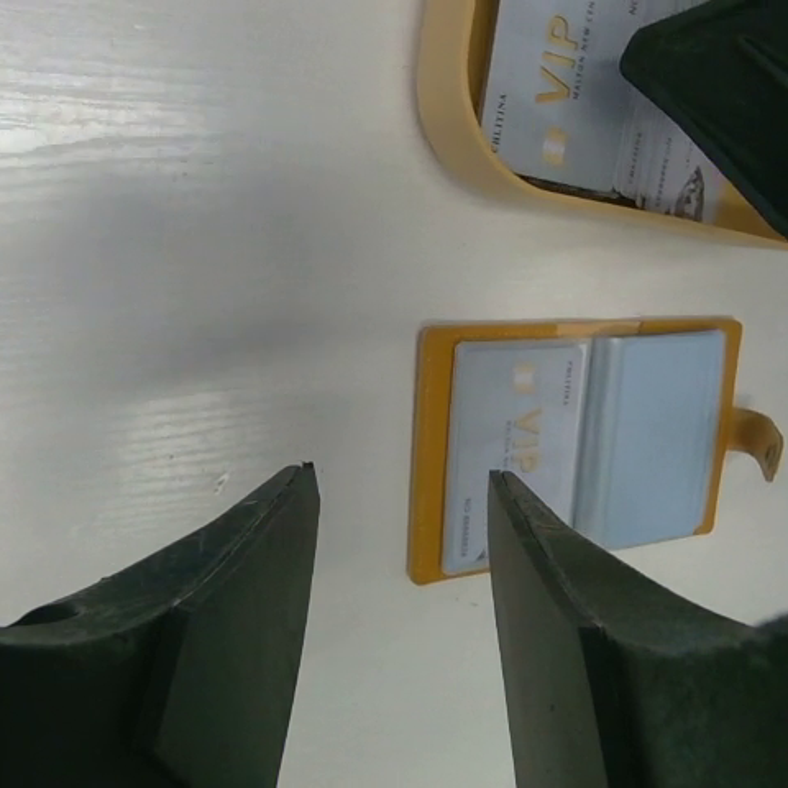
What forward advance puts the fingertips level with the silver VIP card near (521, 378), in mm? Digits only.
101
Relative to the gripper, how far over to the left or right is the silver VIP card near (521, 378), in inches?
1.6 to the right
